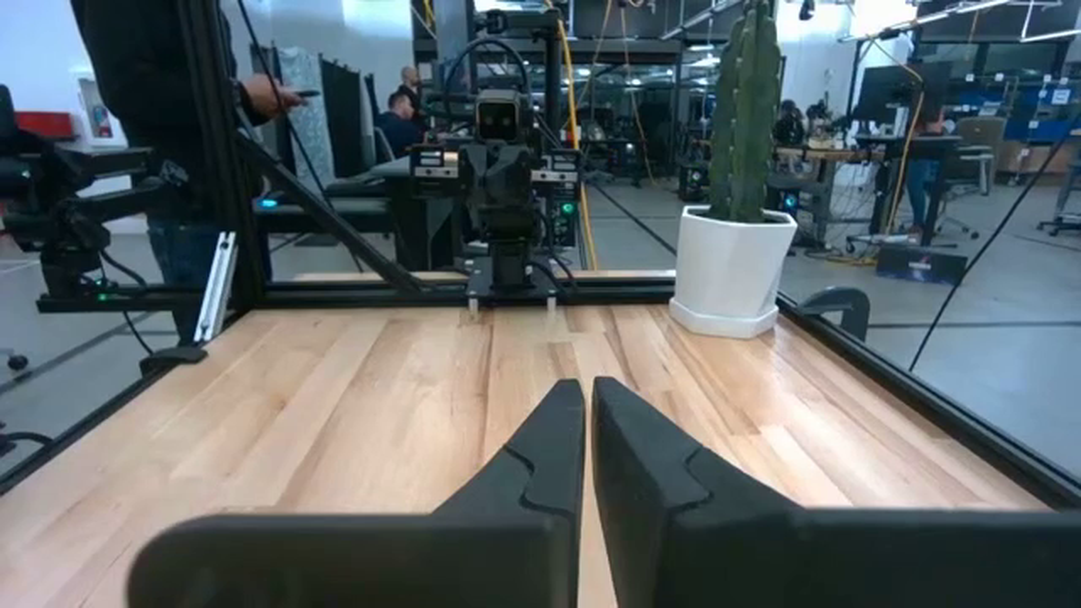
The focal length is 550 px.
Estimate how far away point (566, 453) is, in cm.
7.2
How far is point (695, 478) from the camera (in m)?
0.07
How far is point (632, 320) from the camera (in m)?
0.72
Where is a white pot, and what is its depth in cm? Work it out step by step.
Location: (730, 259)
Opposite edges: (723, 335), (739, 223)
Span in pixels = sqrt((739 - 723)^2 + (335 - 223)^2) = 113 px
Physical span: about 13.6 cm
Depth = focal length * physical span / span in pixels = 550 * 13.6 / 113 = 66.2 cm
